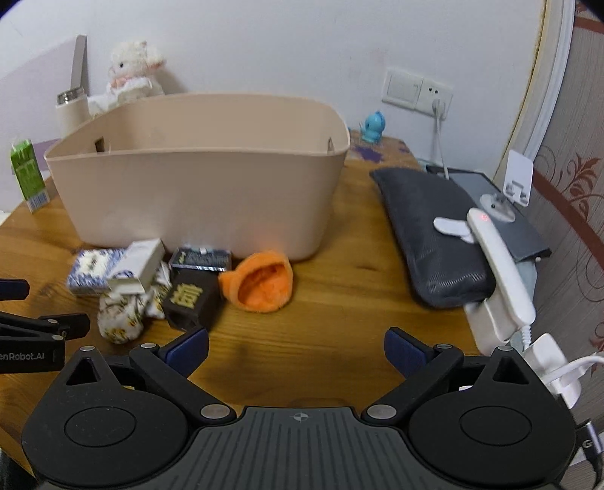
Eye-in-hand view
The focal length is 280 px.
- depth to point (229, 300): 232 mm.
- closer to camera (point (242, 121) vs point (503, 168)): Point (242, 121).
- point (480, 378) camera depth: 64 mm.
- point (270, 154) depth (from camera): 176 mm.
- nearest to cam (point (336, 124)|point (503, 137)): Point (336, 124).
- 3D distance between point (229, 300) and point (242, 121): 244 mm.
